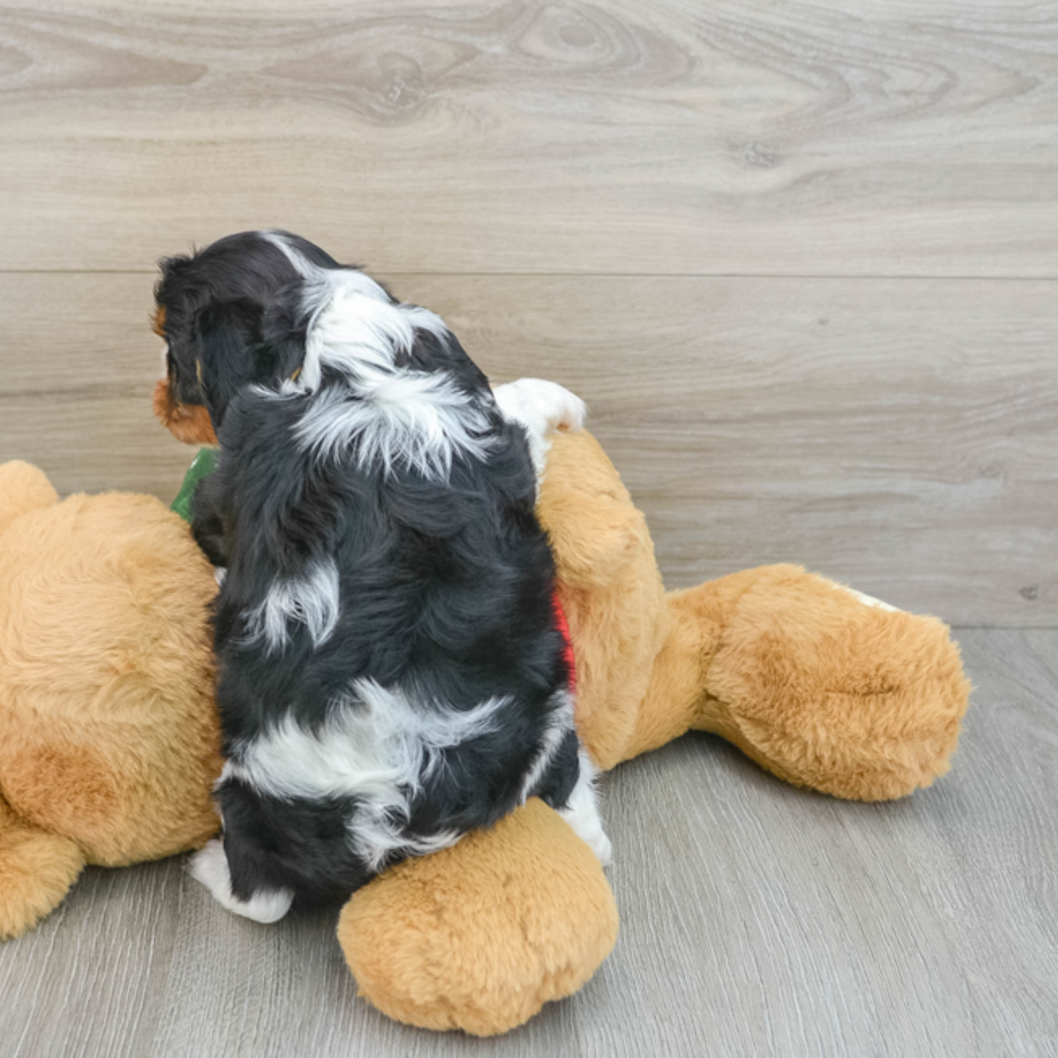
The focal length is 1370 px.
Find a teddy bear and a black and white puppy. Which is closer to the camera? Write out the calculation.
Teddy bear: at (140, 731), depth ≈ 57.5 cm
Black and white puppy: at (366, 577), depth ≈ 51.9 cm
Compare the depths: 51.9 < 57.5
Closer: black and white puppy
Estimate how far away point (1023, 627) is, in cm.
83.6
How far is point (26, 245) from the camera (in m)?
0.734
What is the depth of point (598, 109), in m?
0.710
